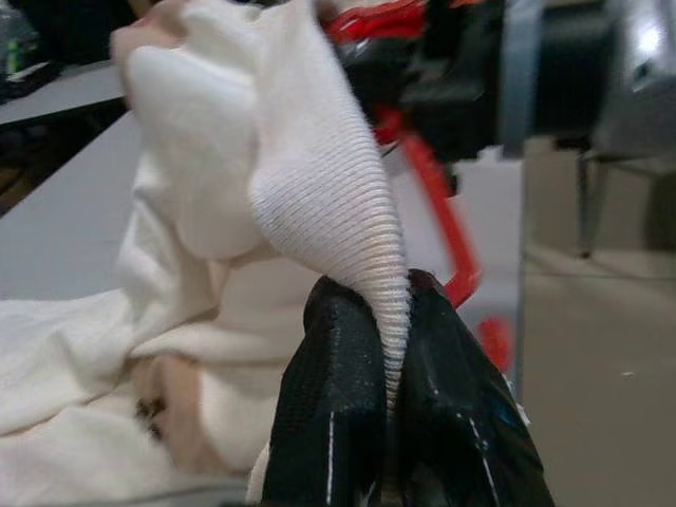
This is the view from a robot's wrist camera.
<question>Please tell me the depth of point [625, 137] as seen from the camera.</question>
<answer>Roughly 14.3 cm</answer>
<question>Tell me how far it is between point [613, 75] and point [370, 317].</question>
<answer>Roughly 12.4 cm</answer>
<question>Quick one: point [414, 418] or point [613, 75], which is farther out from the camera?</question>
<answer>Point [613, 75]</answer>
<question>Point [414, 418] from point [625, 137], distance?</question>
<answer>Roughly 13.7 cm</answer>
<question>Can you tell me whether point [370, 317] or point [151, 212] is closer to the camera?</question>
<answer>Point [370, 317]</answer>
